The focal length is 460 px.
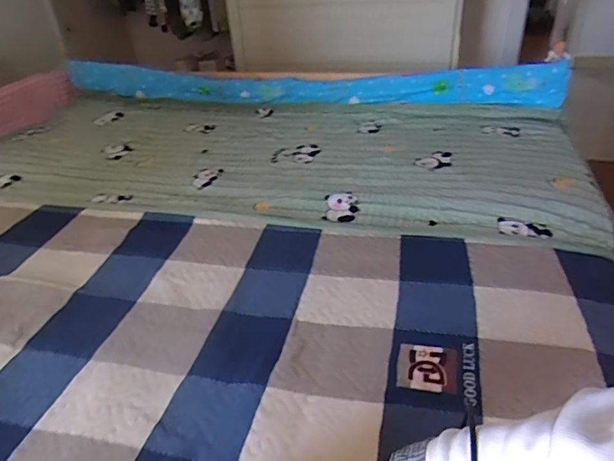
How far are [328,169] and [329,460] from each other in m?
0.891

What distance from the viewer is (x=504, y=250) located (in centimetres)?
100.0

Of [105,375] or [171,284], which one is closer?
[105,375]

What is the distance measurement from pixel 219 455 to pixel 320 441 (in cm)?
14.4

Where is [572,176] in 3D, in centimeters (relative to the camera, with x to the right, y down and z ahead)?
(67.2, -13.8, 115.6)

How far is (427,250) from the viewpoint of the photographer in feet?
3.268

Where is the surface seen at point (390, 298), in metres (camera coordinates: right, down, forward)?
(0.163, 0.133, 0.894)

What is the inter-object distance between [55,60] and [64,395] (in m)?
1.940

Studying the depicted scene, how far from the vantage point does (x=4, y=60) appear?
6.380ft

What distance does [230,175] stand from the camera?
1379 mm

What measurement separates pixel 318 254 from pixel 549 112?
1027 mm

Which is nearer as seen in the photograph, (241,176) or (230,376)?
(230,376)

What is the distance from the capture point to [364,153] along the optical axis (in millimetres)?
1432

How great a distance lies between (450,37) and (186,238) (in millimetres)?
1613

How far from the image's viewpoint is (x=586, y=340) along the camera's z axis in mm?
774

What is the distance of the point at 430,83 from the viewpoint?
154.4 cm

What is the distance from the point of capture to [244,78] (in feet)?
5.617

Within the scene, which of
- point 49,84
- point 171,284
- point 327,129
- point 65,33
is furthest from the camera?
point 65,33

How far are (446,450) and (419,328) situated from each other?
0.420 meters

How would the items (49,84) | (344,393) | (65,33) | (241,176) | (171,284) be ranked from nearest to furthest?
(344,393), (171,284), (241,176), (49,84), (65,33)

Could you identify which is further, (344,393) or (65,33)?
(65,33)

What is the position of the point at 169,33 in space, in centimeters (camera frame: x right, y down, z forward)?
(-69.9, -100.1, 232.3)

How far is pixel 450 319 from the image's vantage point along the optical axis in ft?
2.738
